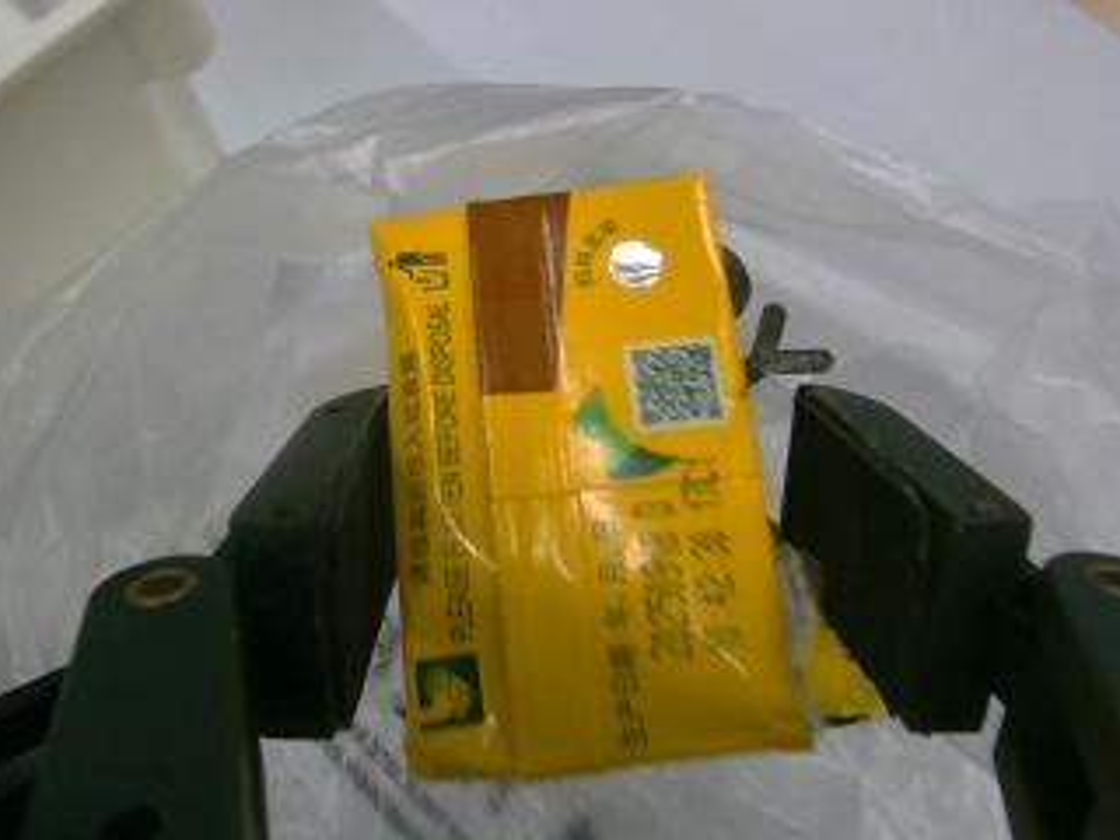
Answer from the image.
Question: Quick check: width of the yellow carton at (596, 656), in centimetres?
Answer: 3.8 centimetres

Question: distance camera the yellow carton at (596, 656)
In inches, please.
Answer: 2.9 inches

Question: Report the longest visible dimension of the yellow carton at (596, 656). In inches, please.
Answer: 2.4 inches

